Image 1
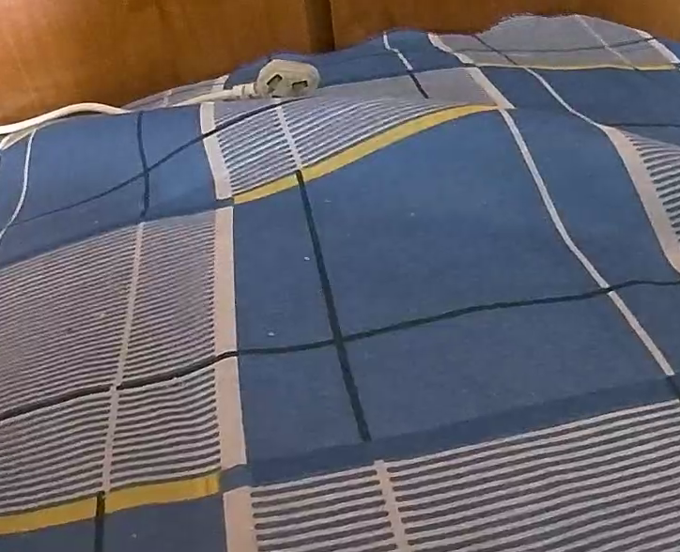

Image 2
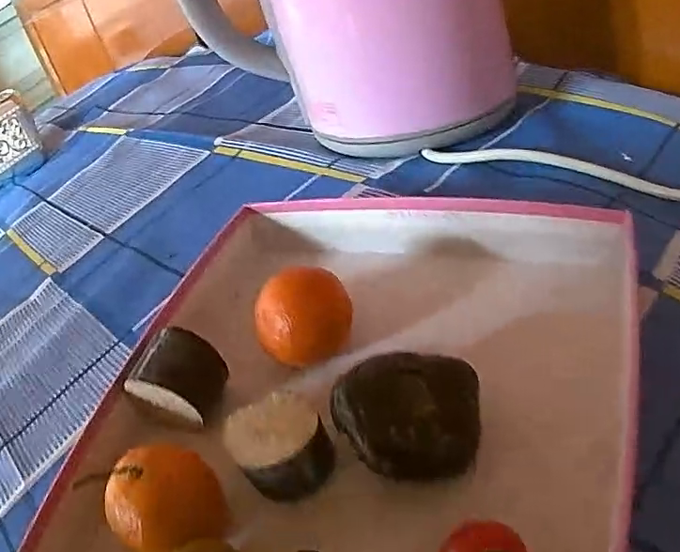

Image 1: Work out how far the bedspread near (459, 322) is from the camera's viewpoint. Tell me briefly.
The depth is 180 mm.
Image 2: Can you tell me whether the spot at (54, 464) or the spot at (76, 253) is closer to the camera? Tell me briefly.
Pretty sure it's the spot at (54, 464).
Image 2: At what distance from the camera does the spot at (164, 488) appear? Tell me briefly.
That's 166 mm.
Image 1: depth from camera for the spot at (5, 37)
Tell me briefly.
About 387 mm from the camera.
